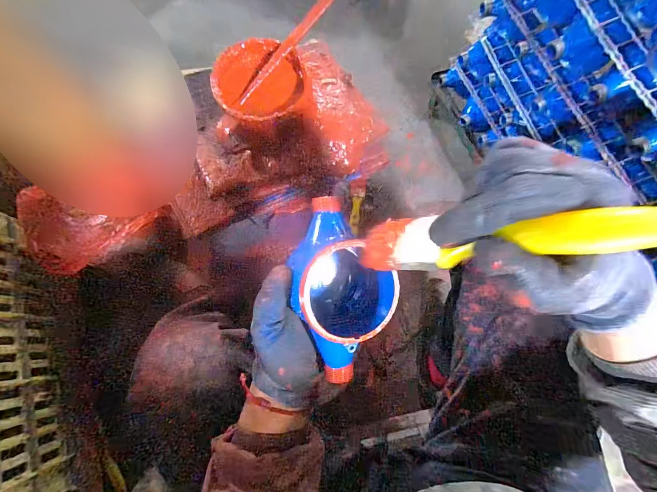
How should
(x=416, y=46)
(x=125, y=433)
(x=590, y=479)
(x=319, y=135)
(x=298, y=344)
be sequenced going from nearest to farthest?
(x=298, y=344), (x=590, y=479), (x=319, y=135), (x=125, y=433), (x=416, y=46)

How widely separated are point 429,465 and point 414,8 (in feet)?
3.947

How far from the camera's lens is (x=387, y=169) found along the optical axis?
879mm

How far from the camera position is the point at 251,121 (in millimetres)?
469

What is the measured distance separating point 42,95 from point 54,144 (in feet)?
0.351

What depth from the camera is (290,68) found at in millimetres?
502

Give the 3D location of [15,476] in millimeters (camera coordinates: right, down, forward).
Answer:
(-447, 328, 472)

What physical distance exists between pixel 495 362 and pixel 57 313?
0.760m

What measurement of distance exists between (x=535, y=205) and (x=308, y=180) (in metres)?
0.433

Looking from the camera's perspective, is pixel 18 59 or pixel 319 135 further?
pixel 18 59

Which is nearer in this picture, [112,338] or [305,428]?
[305,428]

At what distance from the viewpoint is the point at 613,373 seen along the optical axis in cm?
23.0

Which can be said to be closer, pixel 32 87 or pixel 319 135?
pixel 319 135

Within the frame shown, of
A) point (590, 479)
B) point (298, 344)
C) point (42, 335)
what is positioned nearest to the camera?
point (298, 344)

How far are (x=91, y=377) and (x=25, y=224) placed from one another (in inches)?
12.40

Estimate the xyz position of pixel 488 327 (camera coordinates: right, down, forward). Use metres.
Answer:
(0.193, 0.098, 0.399)

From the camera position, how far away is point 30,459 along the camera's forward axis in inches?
19.74

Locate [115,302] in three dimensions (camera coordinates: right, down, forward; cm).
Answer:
(-47.3, 12.6, 73.5)

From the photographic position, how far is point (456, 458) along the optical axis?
15.92 inches

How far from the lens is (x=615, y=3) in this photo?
0.425 metres

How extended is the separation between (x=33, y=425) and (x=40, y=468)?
6.5 cm

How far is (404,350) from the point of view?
435 millimetres

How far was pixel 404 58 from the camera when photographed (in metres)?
1.032
